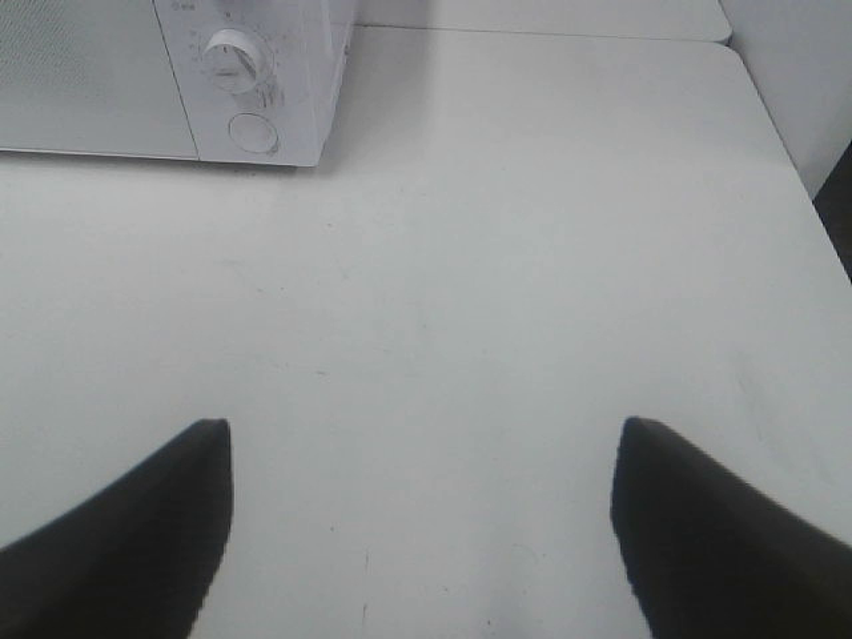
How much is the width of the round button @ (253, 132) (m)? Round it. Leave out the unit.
0.04
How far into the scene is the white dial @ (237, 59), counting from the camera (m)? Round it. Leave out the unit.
0.43
